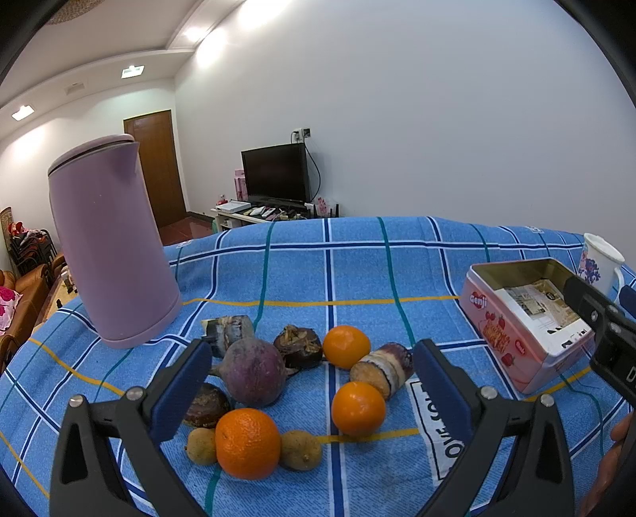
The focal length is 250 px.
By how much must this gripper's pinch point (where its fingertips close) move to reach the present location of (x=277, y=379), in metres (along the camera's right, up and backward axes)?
(-0.023, -0.038, -0.024)

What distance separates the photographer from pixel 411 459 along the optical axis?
0.370 feet

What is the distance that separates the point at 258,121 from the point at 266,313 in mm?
2165

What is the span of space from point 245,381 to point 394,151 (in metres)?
1.423

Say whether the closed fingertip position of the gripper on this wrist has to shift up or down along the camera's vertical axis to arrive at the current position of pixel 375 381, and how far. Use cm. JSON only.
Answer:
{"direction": "down", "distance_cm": 3.9}

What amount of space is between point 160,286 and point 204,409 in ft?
0.551

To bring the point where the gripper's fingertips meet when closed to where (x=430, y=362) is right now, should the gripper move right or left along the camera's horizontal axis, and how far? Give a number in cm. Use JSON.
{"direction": "right", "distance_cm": 4.9}

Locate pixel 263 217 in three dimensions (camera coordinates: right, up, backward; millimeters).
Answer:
(-365, 417, -1806)

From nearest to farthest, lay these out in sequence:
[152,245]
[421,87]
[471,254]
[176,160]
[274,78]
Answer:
[152,245], [471,254], [421,87], [274,78], [176,160]

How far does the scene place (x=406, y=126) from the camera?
110.2 centimetres

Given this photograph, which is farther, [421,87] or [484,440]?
[421,87]

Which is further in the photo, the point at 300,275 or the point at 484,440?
the point at 300,275

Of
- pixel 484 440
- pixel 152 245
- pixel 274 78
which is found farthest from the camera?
pixel 274 78

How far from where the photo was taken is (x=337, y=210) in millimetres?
1510

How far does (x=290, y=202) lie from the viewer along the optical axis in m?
1.793

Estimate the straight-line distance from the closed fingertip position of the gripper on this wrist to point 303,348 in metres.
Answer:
0.064

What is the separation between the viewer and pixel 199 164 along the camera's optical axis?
117.64 inches

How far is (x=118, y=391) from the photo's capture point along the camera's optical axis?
0.505 ft

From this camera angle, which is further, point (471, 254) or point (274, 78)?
point (274, 78)

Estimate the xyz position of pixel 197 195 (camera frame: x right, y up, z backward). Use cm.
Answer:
(-179.0, 121.5, -340.2)

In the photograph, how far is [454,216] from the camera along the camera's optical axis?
3.728ft

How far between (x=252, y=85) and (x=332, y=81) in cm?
96.2

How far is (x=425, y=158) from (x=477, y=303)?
3.932 feet

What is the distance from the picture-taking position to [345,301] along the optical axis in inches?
10.76

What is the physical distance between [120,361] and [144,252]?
4.97 inches

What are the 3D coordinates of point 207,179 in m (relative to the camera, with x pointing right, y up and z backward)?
(-1.428, 1.275, -2.963)

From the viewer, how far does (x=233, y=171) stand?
2.443m
